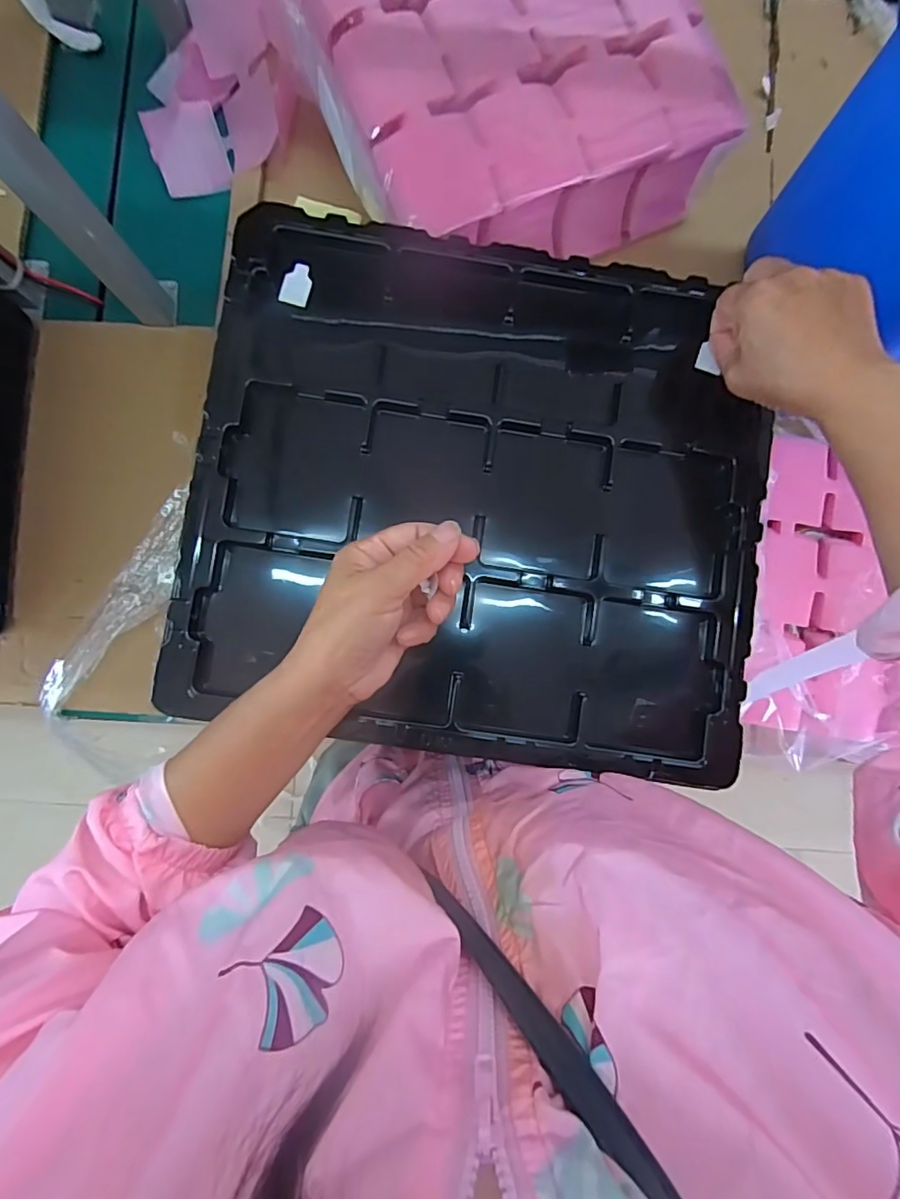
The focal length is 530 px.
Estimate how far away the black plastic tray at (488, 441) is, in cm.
35.0
